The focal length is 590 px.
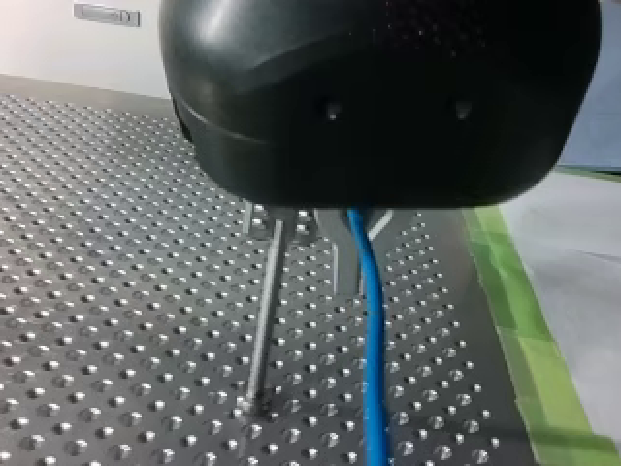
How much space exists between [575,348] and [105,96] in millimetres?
551

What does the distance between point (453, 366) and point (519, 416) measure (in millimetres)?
48

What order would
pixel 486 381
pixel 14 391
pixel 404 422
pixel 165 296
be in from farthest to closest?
pixel 165 296, pixel 486 381, pixel 404 422, pixel 14 391

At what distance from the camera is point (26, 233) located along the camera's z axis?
417 millimetres

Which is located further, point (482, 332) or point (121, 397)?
point (482, 332)

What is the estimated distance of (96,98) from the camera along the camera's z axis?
0.668m

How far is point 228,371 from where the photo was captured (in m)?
0.334

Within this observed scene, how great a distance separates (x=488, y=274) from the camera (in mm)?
468

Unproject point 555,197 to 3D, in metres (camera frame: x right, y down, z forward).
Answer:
(0.267, -0.039, 0.643)

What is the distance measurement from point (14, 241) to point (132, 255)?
7.9 centimetres

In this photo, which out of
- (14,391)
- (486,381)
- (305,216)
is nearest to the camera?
(305,216)

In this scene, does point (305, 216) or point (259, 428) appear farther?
point (259, 428)

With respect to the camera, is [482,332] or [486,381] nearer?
[486,381]

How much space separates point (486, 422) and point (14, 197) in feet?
1.233

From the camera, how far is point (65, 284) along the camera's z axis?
14.75 inches

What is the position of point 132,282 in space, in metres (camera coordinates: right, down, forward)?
(-0.117, 0.033, 0.389)

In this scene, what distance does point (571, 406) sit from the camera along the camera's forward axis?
0.350 metres

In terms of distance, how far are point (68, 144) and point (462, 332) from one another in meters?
0.392

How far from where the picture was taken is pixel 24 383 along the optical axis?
0.988 feet

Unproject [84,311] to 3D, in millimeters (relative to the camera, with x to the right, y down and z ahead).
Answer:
(-136, 47, 356)

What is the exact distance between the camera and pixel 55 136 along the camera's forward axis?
0.563 meters

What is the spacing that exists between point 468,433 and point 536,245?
0.867ft

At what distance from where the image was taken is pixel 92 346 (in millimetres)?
332
